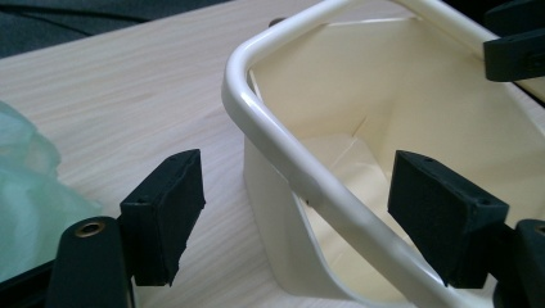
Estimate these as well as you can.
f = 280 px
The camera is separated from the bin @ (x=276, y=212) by 180 mm.
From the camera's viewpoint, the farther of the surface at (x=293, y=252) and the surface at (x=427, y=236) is the surface at (x=293, y=252).
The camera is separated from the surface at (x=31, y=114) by 275 mm.
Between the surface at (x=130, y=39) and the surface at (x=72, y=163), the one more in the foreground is the surface at (x=72, y=163).
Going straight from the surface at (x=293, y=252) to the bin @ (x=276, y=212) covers 27 mm.
